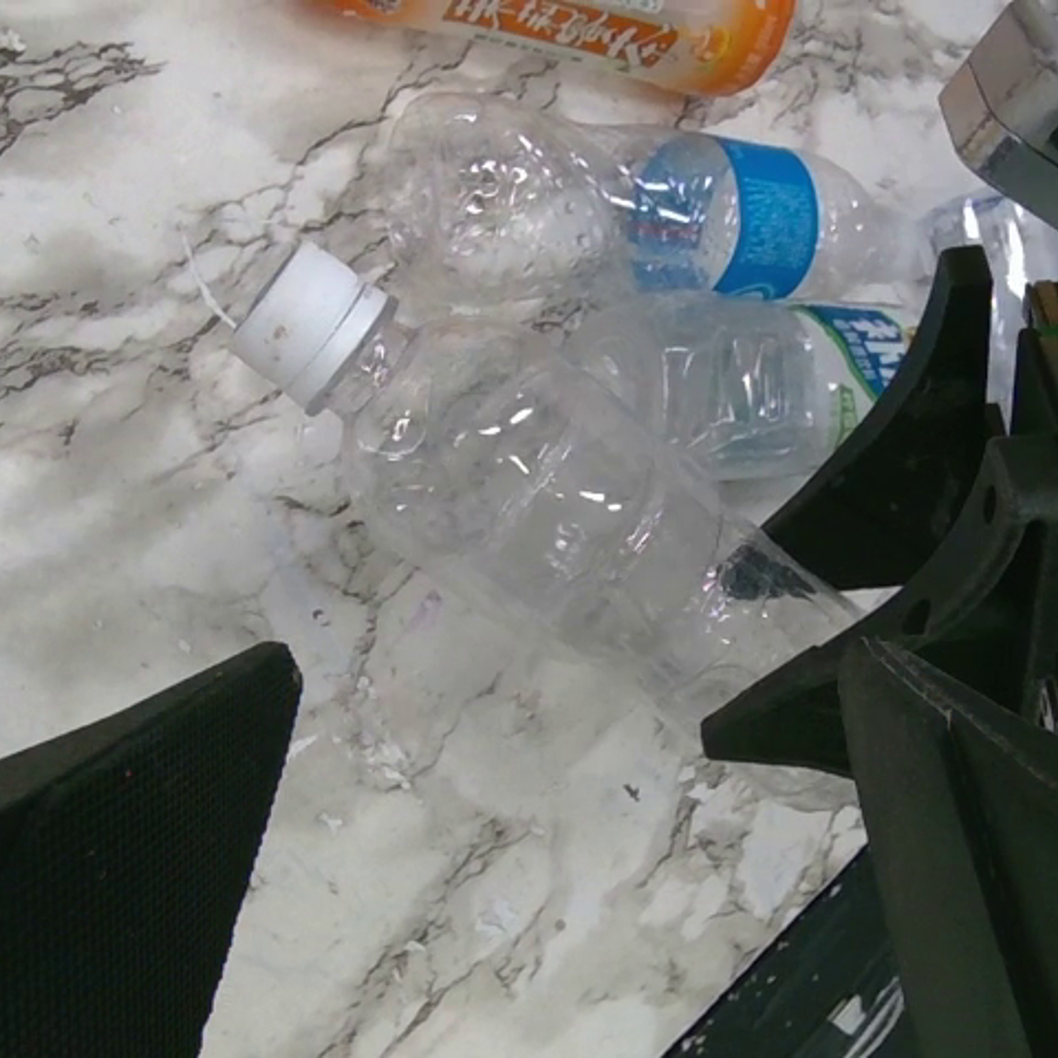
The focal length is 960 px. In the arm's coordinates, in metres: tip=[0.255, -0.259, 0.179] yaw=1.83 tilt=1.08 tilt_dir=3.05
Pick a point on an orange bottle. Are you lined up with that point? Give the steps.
Orange bottle: pixel (697, 45)
Going straight down, the gripper lands at: (278, 652)
Error right in the picture ≈ 0.127 m
Error up in the picture ≈ 0.216 m
Picture right, in the arm's axes = (cos(yaw), sin(yaw)) = (cos(1.83), sin(1.83)) = (-0.256, 0.967)
Picture up, in the arm's axes = (-sin(yaw), cos(yaw)) = (-0.967, -0.256)
Move = error right * picture right + error up * picture up = 0.127 * (-0.256, 0.967) + 0.216 * (-0.967, -0.256) = (-0.241, 0.068) m
New position = tip + move = (0.255, -0.259) + (-0.241, 0.068) = (0.014, -0.191) m
Length of the move = sqrt((-0.241)^2 + 0.068^2) = 0.250 m
Lined up (within 0.02 m)? 0.250 >= 0.02, so no
